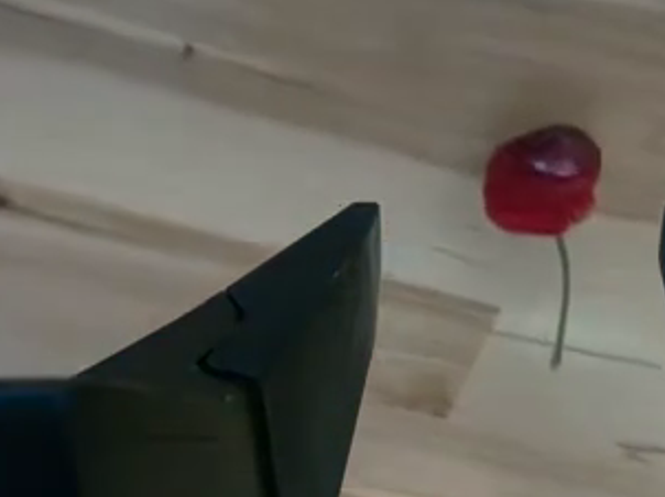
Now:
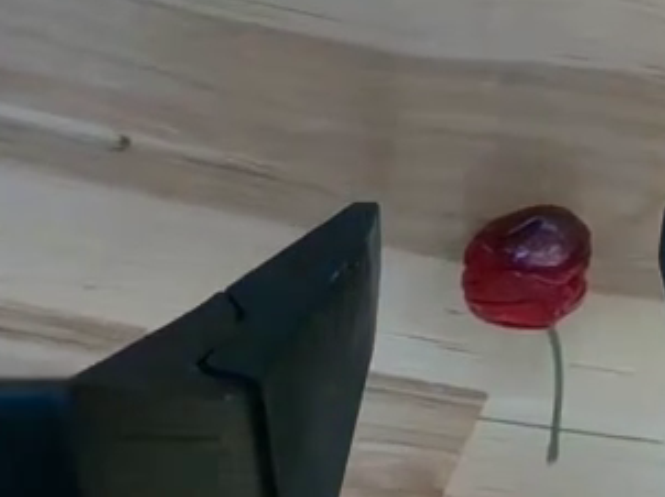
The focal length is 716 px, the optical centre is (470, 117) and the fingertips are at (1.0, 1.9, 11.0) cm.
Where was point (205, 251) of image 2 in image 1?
[252, 160]
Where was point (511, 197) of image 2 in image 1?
[530, 116]
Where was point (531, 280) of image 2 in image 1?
[546, 193]
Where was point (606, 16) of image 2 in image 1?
out of view
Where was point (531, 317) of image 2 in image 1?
[544, 230]
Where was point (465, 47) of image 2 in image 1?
out of view
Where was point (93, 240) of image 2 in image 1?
[156, 143]
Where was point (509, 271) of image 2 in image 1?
[526, 183]
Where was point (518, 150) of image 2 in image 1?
[539, 74]
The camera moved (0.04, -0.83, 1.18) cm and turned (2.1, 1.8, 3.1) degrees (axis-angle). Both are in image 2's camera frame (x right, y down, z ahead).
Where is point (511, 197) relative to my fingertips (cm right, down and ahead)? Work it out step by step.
Match in image 1: (530, 116)
Lens distortion: small
Corrected for the turn = (530, 116) rotated by (-2.1, -1.8, -3.1) degrees = (508, 140)
Parallax in y = 140 − 197 = -57 px
Pixels from centre = 140 − 117 = 23 px
Depth = (focal length × move down − pixels from centre × move ahead) / parallax = (716 × (-0.83) − 23 × 1.18) / (-57) = (-594.28 − 27.14) / (-57) = -621.42 / (-57) = 10.9 cm
Right of the camera = (x − centre x) × depth / focal length = (511 − 470) × 10.9 / 716 = 0.6 cm
Down from the camera = (y − centre y) × depth / focal length = (197 − 117) × 10.9 / 716 = 1.2 cm
From the fingertips = (right, down, depth) − fingertips = (0.6, 1.2, 10.9) − (1.0, 1.9, 11.0) = (-0.4, -0.7, -0.1) cm
Would closing now pinch that exact spot? yes
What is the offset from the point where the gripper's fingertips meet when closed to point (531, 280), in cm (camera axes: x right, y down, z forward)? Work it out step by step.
Match in image 1: (546, 193)
Lens distortion: small
Corrected for the turn = (546, 193) rotated by (-2.1, -1.8, -3.1) degrees = (528, 216)
Parallax in y = 216 − 280 = -64 px
Pixels from centre = 216 − 117 = 99 px
Depth = (focal length × move down − pixels from centre × move ahead) / parallax = (716 × (-0.83) − 99 × 1.18) / (-64) = (-594.28 − 116.82) / (-64) = -711.1 / (-64) = 11.1 cm
Right of the camera = (x − centre x) × depth / focal length = (531 − 470) × 11.1 / 716 = 0.9 cm
Down from the camera = (y − centre y) × depth / focal length = (280 − 117) × 11.1 / 716 = 2.5 cm
From the fingertips = (right, down, depth) − fingertips = (0.9, 2.5, 11.1) − (1.0, 1.9, 11.0) = (-0.1, 0.6, 0.1) cm
Would closing now pinch that exact spot? yes
